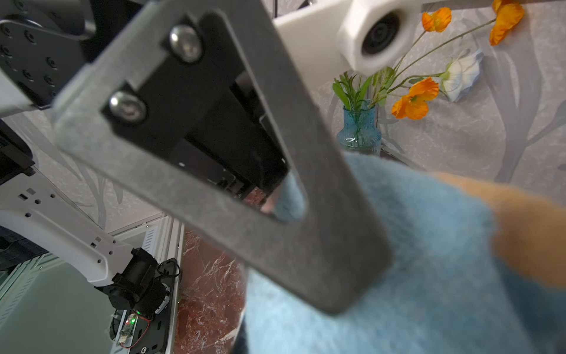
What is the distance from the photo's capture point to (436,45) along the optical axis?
17.73 inches

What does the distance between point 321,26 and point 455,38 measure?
20.50 inches

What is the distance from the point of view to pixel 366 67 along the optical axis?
109 millimetres

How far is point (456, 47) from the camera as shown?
0.416m

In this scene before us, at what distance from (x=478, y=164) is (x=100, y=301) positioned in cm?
95.8

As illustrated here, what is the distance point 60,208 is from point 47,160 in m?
0.393

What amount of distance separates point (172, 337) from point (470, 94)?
30.89 inches

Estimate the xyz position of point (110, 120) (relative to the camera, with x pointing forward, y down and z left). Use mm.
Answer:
(50, -14, 42)

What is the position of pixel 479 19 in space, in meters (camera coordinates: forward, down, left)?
(0.375, -0.280, -0.384)

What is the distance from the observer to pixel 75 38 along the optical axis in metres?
0.111

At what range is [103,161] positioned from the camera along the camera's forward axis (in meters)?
0.046

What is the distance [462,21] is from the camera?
0.401 m

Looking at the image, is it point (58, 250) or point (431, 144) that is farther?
point (431, 144)

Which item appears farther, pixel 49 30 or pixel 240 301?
pixel 240 301

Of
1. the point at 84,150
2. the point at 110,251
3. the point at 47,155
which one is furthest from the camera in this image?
the point at 47,155

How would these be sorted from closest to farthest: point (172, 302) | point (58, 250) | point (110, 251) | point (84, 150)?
1. point (84, 150)
2. point (58, 250)
3. point (110, 251)
4. point (172, 302)

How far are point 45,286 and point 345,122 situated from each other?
963 millimetres

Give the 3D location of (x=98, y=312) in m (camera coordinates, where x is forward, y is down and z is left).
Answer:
(0.472, 0.297, 0.422)

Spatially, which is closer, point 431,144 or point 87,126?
point 87,126

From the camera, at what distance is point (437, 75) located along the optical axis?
0.416 metres

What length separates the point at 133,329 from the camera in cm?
41.1

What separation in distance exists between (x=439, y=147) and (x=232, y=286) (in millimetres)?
626

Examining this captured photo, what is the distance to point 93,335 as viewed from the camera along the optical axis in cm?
43.3
